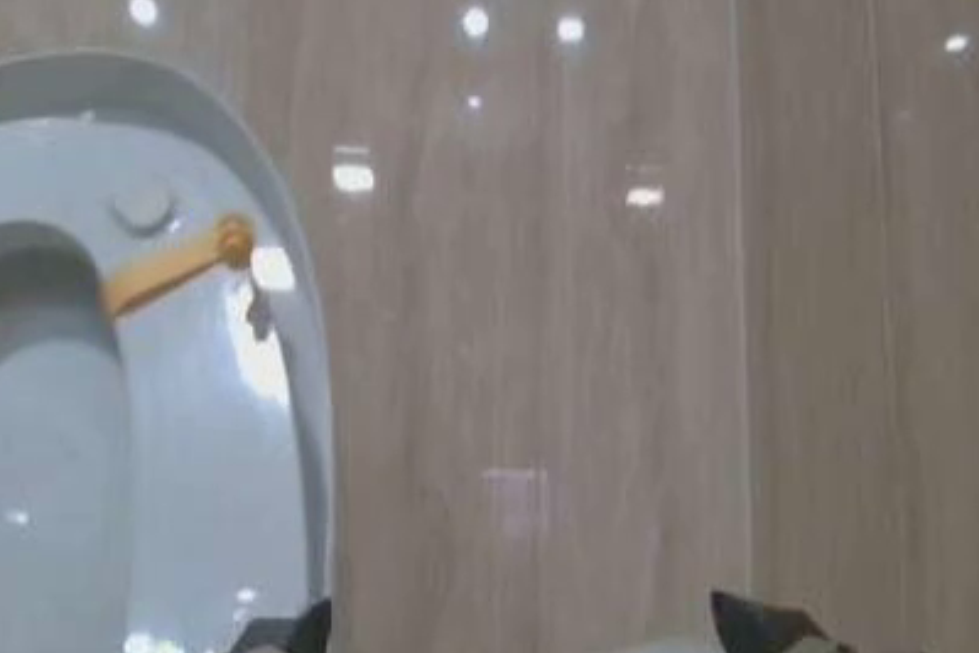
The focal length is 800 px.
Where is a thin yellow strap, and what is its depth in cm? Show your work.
Pixel: (175, 266)
Endpoints: (103, 291), (255, 235)
Size in the image = sqrt((255 - 103)**2 + (291 - 235)**2) = 162 px
True size ~ 8.0 cm
Distance = focal length * true size / size in the image = 800 * 8.0 / 162 = 39.5 cm
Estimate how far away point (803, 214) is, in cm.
58.9
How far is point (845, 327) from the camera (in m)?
0.512
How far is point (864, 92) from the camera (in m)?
0.493
